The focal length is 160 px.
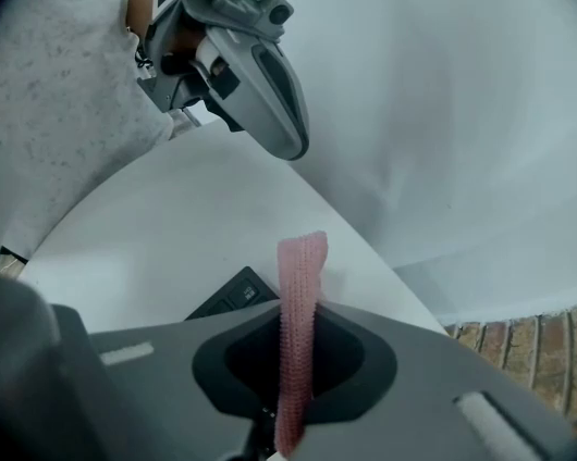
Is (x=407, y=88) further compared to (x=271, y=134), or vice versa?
(x=407, y=88)

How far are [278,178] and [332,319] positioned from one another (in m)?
0.164

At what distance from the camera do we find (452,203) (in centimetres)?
25.4

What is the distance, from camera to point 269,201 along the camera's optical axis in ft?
0.598

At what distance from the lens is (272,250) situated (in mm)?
163

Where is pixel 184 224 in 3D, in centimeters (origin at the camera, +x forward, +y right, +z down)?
(15.4, -10.6, -0.5)

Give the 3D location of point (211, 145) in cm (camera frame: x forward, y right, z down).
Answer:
(19.6, -10.5, -11.4)

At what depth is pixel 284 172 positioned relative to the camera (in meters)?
0.202

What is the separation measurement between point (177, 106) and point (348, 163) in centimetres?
45.2

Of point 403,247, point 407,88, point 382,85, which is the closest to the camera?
point 407,88

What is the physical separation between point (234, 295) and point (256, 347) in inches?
2.41

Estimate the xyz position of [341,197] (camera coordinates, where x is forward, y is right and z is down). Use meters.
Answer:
(0.546, 0.184, -0.116)

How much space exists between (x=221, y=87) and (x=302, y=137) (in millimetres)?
65

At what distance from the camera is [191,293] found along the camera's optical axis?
13.3 cm

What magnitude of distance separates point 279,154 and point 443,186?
373mm

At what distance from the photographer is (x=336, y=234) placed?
0.185 m

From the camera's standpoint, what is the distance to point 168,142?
184mm

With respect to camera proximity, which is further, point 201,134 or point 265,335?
point 201,134

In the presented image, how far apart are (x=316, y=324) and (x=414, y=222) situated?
1.406ft

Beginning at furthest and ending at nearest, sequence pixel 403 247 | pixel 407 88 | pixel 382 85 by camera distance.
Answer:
1. pixel 403 247
2. pixel 382 85
3. pixel 407 88

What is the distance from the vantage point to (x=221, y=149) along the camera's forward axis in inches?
7.73

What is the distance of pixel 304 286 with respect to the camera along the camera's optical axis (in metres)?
0.089

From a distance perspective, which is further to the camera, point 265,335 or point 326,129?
point 326,129
